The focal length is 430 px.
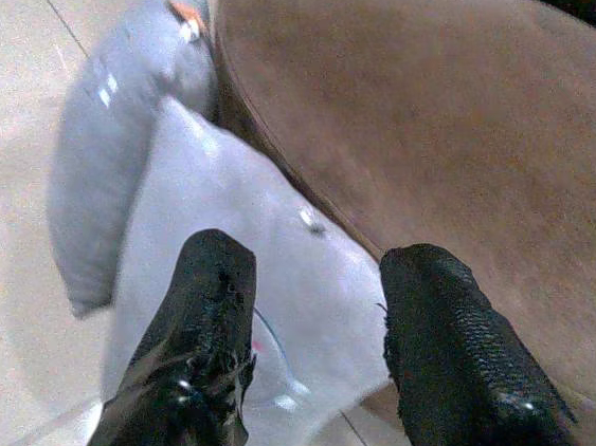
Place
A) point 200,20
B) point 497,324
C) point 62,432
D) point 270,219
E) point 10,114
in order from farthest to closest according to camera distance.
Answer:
point 10,114, point 62,432, point 200,20, point 270,219, point 497,324

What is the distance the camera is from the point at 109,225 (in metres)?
0.49

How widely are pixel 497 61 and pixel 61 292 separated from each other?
61.5cm

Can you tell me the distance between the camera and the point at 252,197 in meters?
0.31

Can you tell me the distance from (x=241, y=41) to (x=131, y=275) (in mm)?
238

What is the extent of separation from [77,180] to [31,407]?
0.952 feet

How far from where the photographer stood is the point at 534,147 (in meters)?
0.34

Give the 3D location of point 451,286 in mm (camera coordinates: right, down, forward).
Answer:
(27, 11, 76)

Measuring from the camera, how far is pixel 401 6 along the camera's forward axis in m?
0.43

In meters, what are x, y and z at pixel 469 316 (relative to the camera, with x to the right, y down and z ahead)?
(0.027, 0.015, 0.069)

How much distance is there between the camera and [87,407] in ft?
1.74

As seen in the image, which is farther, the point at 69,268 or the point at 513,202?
the point at 69,268

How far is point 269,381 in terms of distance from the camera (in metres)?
0.27

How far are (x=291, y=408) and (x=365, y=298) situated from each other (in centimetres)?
8.3

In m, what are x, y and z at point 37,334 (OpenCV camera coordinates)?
(-0.351, 0.151, 0.567)

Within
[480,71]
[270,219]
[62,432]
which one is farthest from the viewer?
[62,432]

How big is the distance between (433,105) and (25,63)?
0.89m

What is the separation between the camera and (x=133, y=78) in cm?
38.4

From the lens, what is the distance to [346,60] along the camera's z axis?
37.1 centimetres

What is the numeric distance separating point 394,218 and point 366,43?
0.571 ft

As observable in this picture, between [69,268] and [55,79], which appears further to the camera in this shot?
[55,79]

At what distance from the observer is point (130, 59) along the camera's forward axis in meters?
0.39

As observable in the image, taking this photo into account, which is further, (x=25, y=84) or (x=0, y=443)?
(x=25, y=84)
